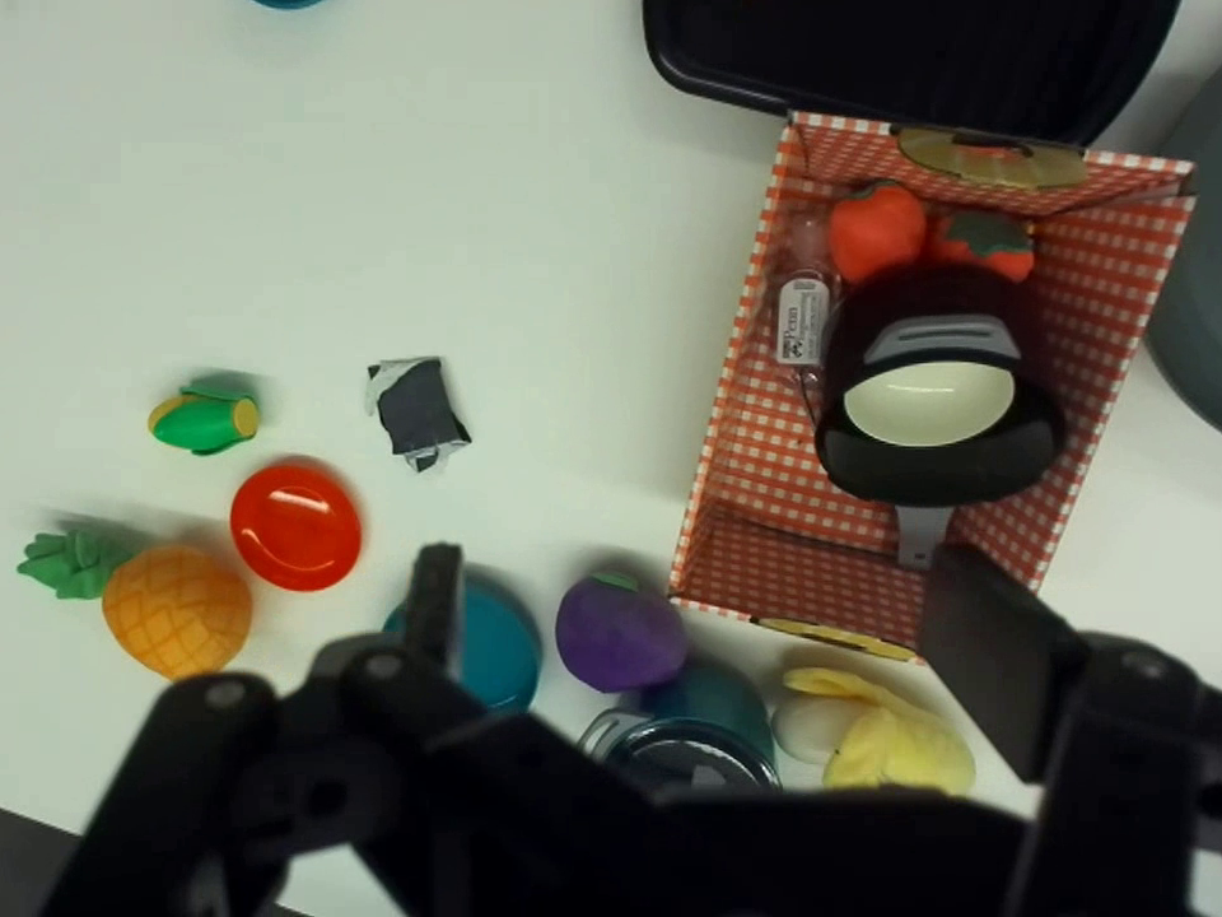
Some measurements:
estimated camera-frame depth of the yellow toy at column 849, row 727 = 0.566 meters.
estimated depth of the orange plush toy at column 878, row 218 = 0.473 meters.
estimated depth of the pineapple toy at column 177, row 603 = 0.621 meters.
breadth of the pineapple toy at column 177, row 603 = 0.066 meters.
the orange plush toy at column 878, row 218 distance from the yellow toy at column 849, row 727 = 0.300 meters.
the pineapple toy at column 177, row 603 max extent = 0.151 meters.
